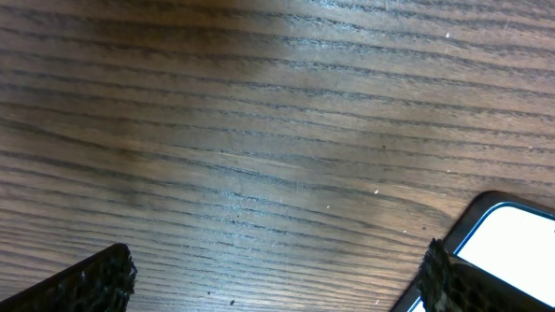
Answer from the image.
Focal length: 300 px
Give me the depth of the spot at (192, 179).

4.2in

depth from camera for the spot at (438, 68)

3.8in

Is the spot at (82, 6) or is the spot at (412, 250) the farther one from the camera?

the spot at (412, 250)

